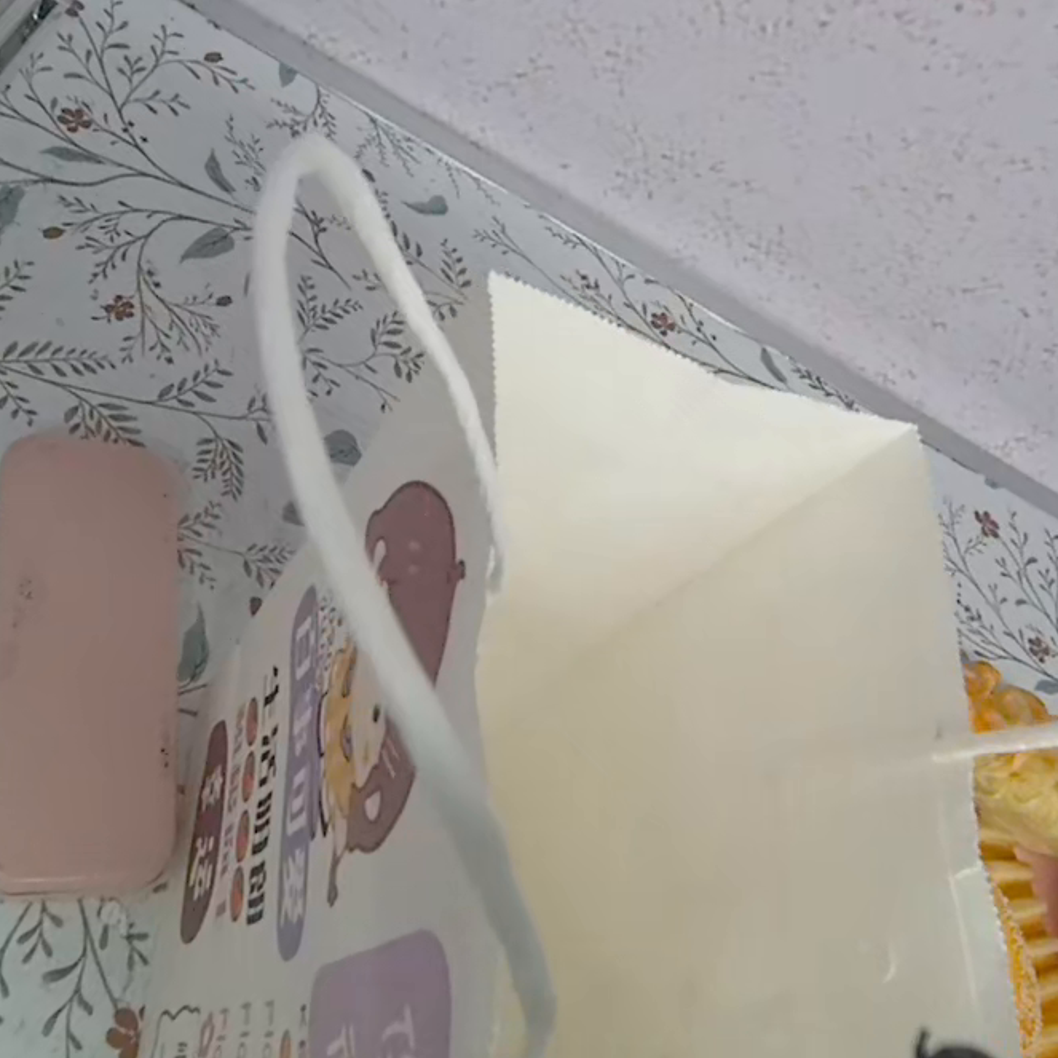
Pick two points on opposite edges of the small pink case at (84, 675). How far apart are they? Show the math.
Physical size ≈ 16.4 cm
Opposite edges: (72, 896), (97, 438)
Size in the image = √((97 - 72)² + (896 - 438)²) = 459 px
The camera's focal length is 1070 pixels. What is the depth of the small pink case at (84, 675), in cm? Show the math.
Depth = focal length · physical size / size in the image = 1070 · 16.4 / 459 = 38.2 cm
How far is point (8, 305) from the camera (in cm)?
48.3
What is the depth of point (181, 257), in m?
0.53
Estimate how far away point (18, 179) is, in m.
0.51
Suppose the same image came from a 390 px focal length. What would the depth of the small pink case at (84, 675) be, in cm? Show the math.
Depth = focal length · physical size / size in the image = 390 · 16.4 / 459 = 13.9 cm
